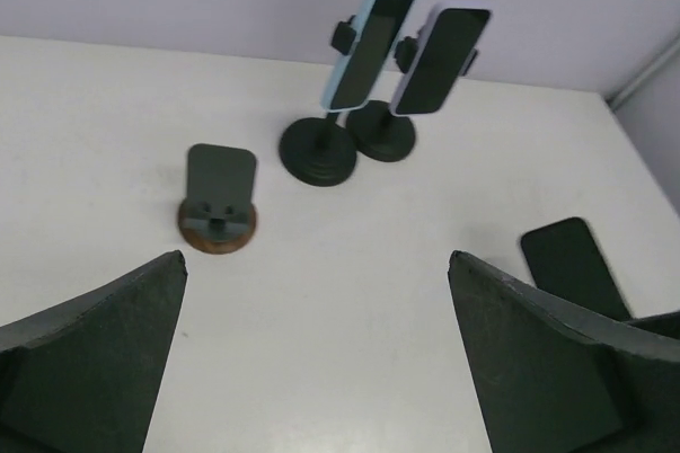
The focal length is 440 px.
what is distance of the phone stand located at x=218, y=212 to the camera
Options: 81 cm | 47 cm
47 cm
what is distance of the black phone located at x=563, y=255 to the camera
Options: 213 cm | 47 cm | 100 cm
47 cm
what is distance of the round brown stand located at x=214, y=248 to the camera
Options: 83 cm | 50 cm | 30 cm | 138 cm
50 cm
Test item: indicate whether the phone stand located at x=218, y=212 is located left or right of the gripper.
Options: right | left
left
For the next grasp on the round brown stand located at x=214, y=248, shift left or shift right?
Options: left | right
left
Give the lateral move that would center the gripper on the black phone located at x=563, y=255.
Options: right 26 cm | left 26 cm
right 26 cm
